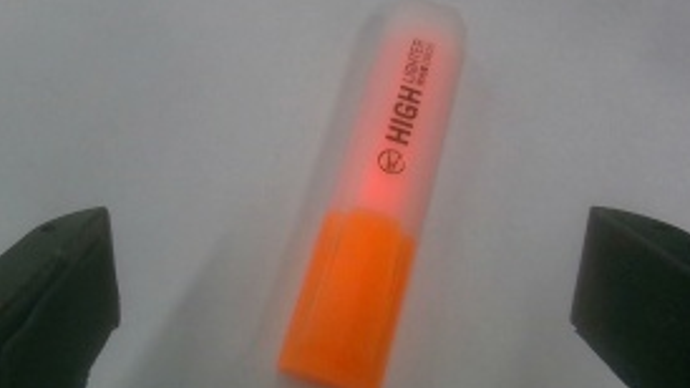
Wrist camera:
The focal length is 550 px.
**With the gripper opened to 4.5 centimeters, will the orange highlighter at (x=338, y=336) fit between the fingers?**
Yes

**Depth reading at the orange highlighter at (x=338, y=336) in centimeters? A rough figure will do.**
Roughly 12 centimeters

